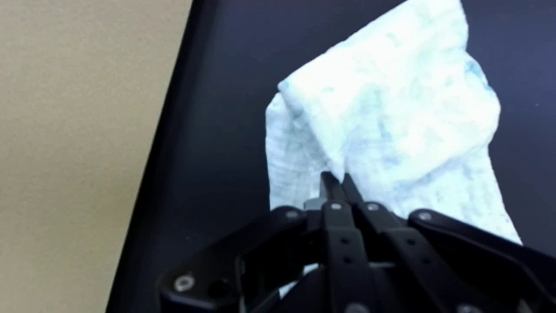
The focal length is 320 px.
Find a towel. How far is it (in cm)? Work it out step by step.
Pixel: (383, 113)
Endpoints: (266, 121), (498, 121)
Span in pixels = 498 - 266 = 232 px
Real span ~ 12.8 cm
Depth = focal length * real span / span in pixels = 320 * 12.8 / 232 = 17.7 cm
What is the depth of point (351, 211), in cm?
12.6
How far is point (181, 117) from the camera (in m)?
0.200
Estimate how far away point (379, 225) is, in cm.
11.4
